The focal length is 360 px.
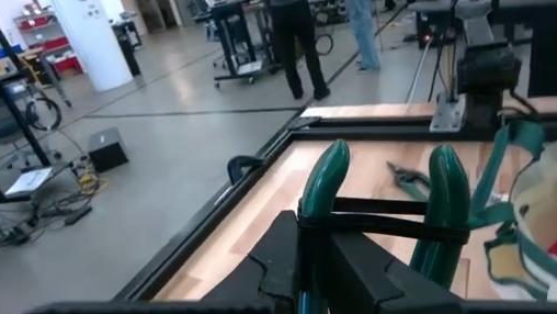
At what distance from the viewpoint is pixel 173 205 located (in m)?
2.38

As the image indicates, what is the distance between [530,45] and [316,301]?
95.9 centimetres

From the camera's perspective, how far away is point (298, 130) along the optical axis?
79.0cm

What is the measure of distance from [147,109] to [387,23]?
357.0 cm

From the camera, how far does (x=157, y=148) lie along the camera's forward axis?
336.0cm

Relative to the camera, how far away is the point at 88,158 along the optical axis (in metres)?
3.34

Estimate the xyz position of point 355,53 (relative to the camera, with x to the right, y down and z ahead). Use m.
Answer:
(0.984, -1.319, 4.545)

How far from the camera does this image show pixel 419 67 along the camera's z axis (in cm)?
355.4

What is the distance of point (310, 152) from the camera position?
28.22 inches

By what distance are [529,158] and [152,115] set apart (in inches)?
167.95

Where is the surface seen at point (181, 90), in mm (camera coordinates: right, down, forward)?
(-1359, -928, 4986)

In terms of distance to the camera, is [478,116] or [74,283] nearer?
[478,116]

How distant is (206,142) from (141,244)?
1.31 m

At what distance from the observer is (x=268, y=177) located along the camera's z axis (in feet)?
2.19

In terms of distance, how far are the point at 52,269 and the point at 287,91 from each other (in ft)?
8.81

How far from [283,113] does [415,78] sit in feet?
4.23

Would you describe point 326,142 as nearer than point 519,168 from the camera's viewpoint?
No

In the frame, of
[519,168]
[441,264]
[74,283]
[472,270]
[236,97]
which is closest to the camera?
[441,264]

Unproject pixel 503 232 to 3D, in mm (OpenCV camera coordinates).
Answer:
(197, 65, 306)

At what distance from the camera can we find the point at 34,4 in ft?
18.46

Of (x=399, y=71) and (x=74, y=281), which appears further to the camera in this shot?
(x=399, y=71)

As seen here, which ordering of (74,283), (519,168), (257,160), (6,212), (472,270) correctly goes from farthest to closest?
1. (6,212)
2. (74,283)
3. (257,160)
4. (519,168)
5. (472,270)

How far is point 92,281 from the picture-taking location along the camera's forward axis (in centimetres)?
188.9
